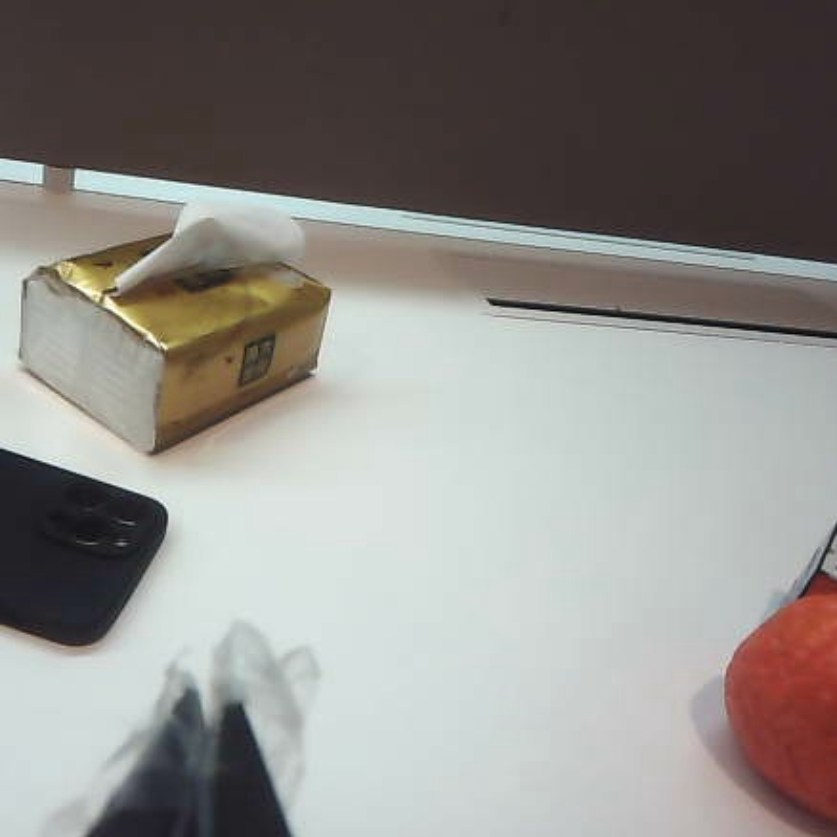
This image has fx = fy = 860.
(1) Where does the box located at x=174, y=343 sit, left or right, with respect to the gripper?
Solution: left
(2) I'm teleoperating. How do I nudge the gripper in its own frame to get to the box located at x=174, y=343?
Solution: 4.6 cm left, 9.4 cm down, 28.3 cm forward
